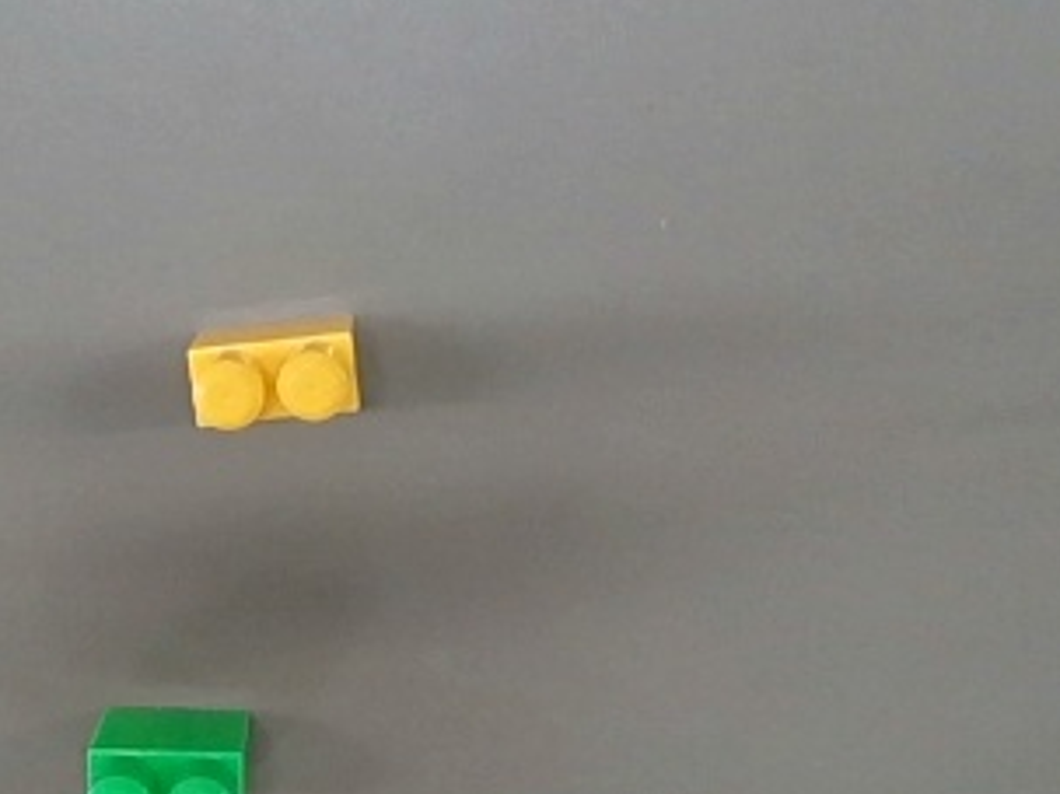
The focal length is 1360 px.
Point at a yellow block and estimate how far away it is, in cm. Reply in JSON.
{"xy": [295, 369], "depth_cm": 50.7}
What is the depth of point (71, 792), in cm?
58.8
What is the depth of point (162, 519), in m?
0.562
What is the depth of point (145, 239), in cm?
53.9
